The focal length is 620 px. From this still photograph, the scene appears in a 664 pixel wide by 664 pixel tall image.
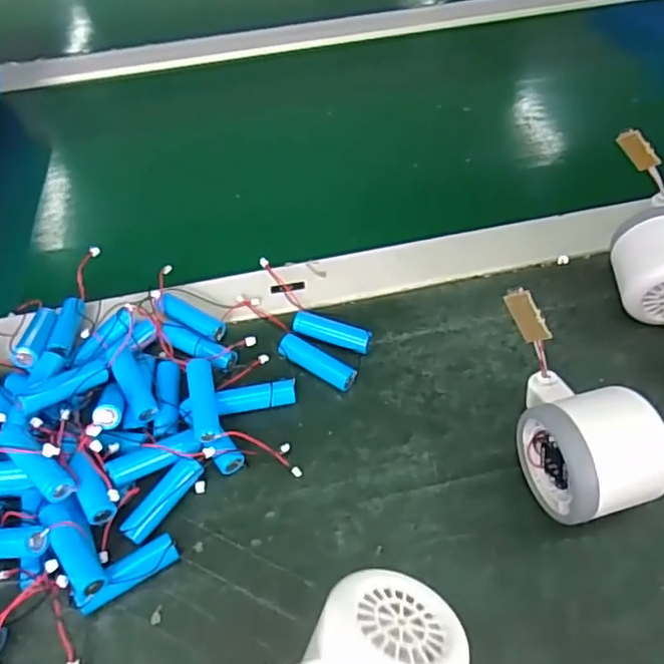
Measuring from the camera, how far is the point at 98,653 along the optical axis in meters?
0.291

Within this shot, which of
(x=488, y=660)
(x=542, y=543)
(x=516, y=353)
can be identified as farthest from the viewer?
(x=516, y=353)

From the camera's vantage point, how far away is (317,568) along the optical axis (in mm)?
312

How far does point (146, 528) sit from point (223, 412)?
0.236 ft

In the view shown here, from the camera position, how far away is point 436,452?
13.73 inches

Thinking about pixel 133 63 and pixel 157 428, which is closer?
pixel 157 428

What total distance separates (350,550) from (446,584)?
0.050 m

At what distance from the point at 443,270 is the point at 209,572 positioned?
0.243m

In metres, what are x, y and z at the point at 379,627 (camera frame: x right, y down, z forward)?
(0.018, 0.113, 0.236)

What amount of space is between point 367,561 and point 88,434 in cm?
15.8

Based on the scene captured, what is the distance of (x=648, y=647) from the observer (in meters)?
0.283

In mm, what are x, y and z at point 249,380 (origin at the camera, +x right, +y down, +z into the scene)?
(-51, 30, 379)

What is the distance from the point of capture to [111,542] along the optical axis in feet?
1.038

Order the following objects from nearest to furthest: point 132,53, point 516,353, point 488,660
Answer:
point 488,660 < point 516,353 < point 132,53

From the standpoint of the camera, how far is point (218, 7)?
957 millimetres

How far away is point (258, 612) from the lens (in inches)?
11.79

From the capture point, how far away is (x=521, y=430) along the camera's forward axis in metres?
0.329

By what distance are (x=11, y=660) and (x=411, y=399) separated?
0.241m

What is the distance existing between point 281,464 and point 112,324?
0.143 m

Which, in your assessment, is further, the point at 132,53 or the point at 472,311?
the point at 132,53

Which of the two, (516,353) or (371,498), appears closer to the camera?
(371,498)

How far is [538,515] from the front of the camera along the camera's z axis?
32.3cm

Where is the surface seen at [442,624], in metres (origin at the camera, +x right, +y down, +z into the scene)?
(0.044, 0.117, 0.248)
